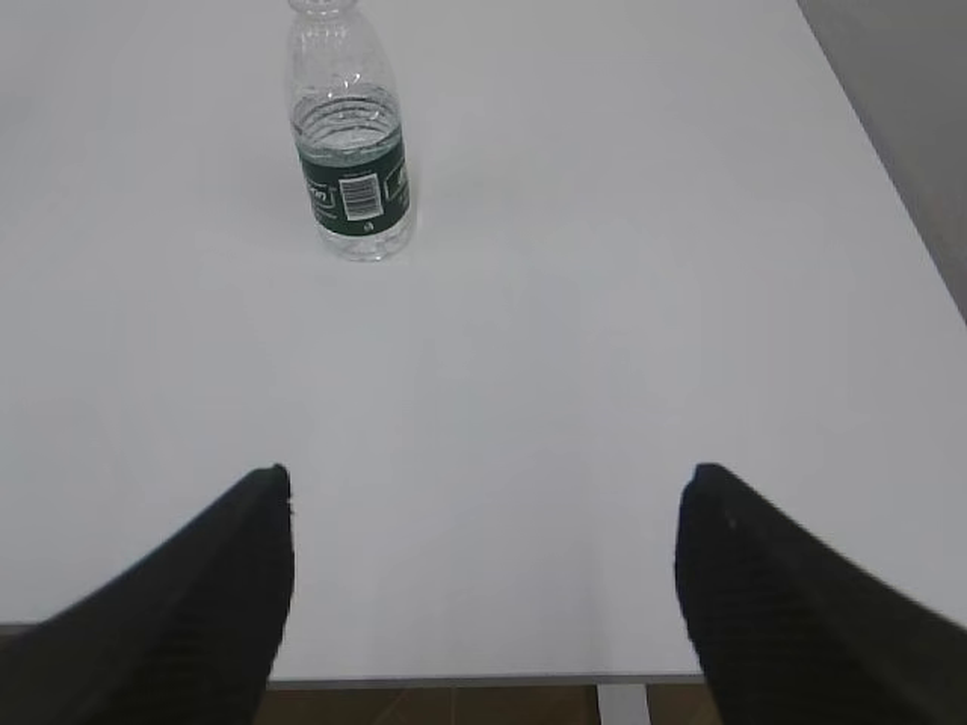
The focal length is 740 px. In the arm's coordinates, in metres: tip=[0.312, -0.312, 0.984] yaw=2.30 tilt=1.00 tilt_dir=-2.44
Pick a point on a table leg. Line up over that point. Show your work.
Table leg: at (623, 703)
Spot straight below the gripper: (451, 685)
Error right in the picture ≈ 0.070 m
Error up in the picture ≈ -0.007 m
Picture right, in the arm's axes = (cos(yaw), sin(yaw)) = (cos(2.30), sin(2.30)) = (-0.666, 0.746)
Picture up, in the arm's axes = (-sin(yaw), cos(yaw)) = (-0.746, -0.666)
Move = error right × picture right + error up × picture up = 0.070 × (-0.666, 0.746) + (-0.007) × (-0.746, -0.666) = (-0.041, 0.057) m
New position = tip + move = (0.312, -0.312) + (-0.041, 0.057) = (0.271, -0.255) m
Distance to move = √((-0.041)² + 0.057²) = 0.070 m
Lined up already (within 0.02 m)? 0.070 ≥ 0.02, so no
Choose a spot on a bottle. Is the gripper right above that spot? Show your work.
Bottle: at (351, 144)
Spot straight below the gripper: (451, 685)
Error right in the picture ≈ -0.054 m
Error up in the picture ≈ 0.247 m
Picture right, in the arm's axes = (cos(yaw), sin(yaw)) = (cos(2.30), sin(2.30)) = (-0.666, 0.746)
Picture up, in the arm's axes = (-sin(yaw), cos(yaw)) = (-0.746, -0.666)
Move = error right × picture right + error up × picture up = -0.054 × (-0.666, 0.746) + 0.247 × (-0.746, -0.666) = (-0.148, -0.205) m
New position = tip + move = (0.312, -0.312) + (-0.148, -0.205) = (0.164, -0.517) m
Distance to move = √((-0.148)² + (-0.205)²) = 0.253 m
Lined up (within 0.02 m)? 0.253 ≥ 0.02, so no
